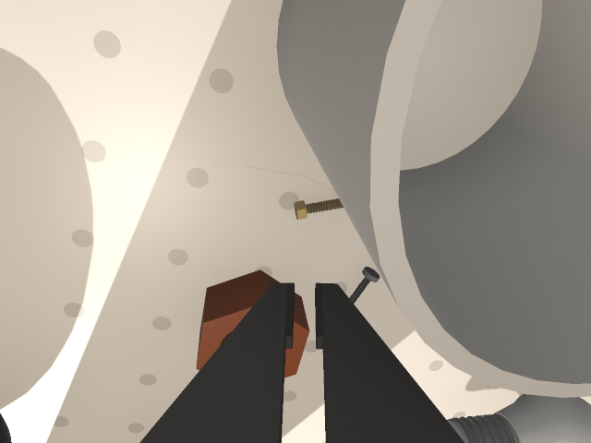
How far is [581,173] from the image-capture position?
10.2 centimetres

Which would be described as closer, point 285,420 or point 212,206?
point 212,206

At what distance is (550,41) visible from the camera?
0.121 metres

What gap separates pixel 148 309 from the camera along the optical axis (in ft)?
0.522

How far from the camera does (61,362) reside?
0.166 meters

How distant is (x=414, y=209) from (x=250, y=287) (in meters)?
0.068

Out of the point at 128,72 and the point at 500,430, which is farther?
the point at 500,430

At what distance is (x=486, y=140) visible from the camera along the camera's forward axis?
0.136 meters

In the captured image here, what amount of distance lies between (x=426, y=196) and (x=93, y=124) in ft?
0.340

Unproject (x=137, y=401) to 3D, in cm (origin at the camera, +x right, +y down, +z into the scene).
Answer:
(-7.1, 8.1, 18.2)

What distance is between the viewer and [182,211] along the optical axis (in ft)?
0.464

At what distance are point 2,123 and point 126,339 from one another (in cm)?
9.1

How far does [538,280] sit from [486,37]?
0.261ft

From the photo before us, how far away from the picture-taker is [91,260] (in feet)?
0.478

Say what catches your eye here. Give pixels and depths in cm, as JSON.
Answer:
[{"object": "mug", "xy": [461, 169], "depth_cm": 13.2}, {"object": "bulb", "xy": [530, 422], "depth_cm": 19.0}, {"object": "bolt", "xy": [315, 207], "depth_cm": 14.3}]

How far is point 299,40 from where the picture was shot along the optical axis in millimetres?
80

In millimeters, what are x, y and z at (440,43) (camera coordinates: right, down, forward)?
(44, -54, 123)

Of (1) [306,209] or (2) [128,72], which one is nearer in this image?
(2) [128,72]
